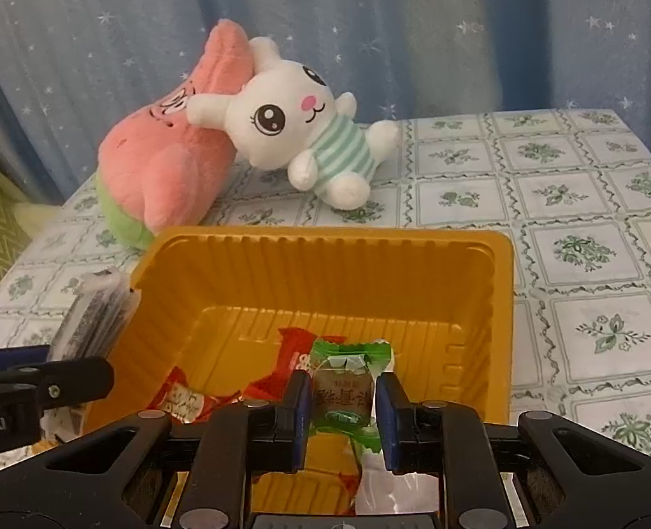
The image puts the spot at [126, 264] at a depth of 477 millimeters.
Along the camera's viewing axis, the spot at [439, 312] is 324 millimeters out.
In this image, the depth of the spot at [434, 278] is roughly 311 millimeters.
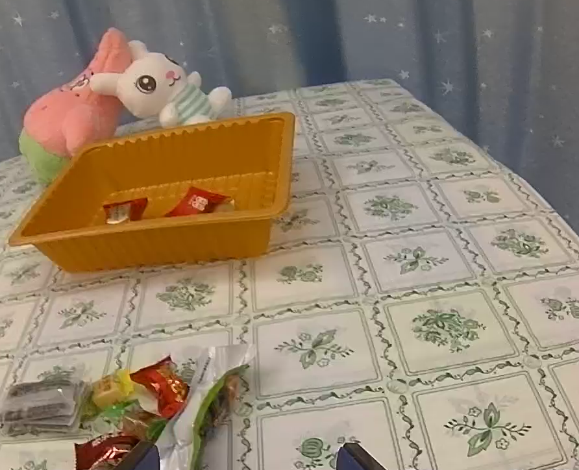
The image puts the spot at [255, 28] at a depth of 814 millimeters.
Along the camera's viewing axis, the spot at [17, 275] is 481 millimeters out.
In this image, the depth of the spot at [504, 240] is roughly 414 millimeters.
